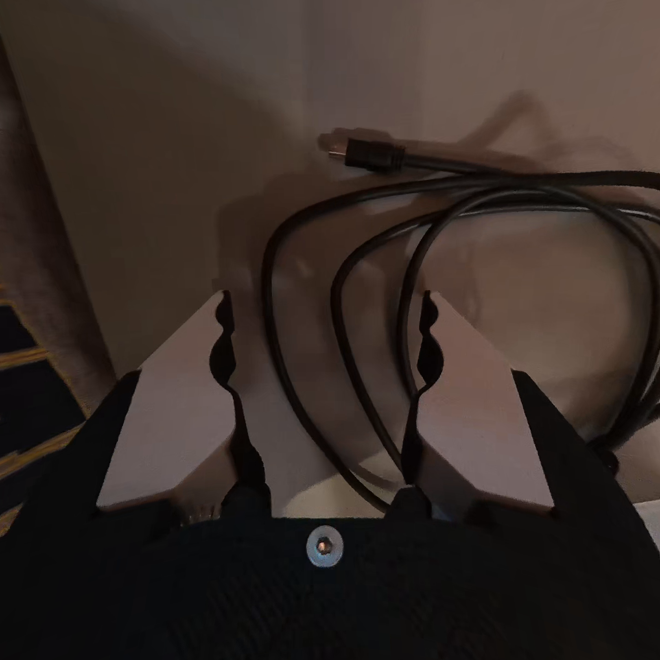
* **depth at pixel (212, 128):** 0.142m.
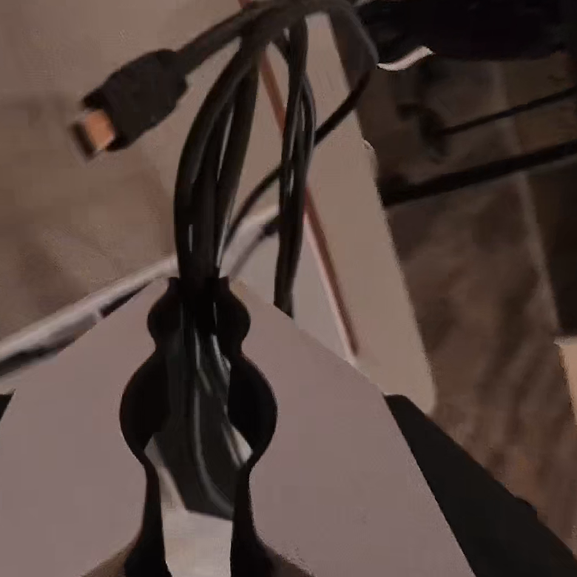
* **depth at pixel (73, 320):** 0.294m.
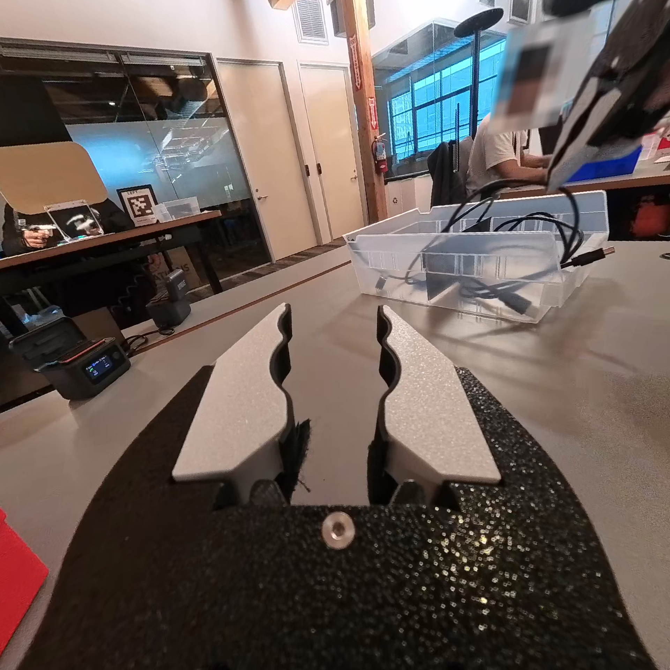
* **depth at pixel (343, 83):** 4.373m.
